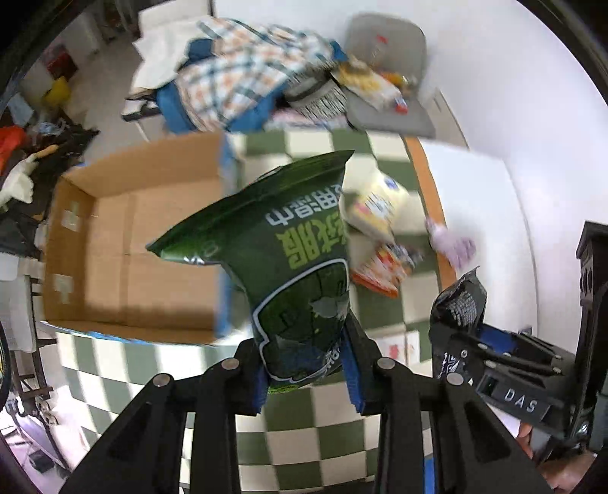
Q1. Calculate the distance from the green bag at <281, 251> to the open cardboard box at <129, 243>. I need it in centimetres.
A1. I'd say 39.7 centimeters.

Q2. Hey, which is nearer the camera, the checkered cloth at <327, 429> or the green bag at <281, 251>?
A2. The green bag is closest.

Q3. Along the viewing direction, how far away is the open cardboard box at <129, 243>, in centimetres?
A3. About 33.0 centimeters from the camera.

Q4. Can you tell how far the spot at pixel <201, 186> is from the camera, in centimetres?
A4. Depth: 35.8 centimeters.

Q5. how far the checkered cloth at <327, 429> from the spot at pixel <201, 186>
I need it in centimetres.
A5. Close to 47.2 centimeters.

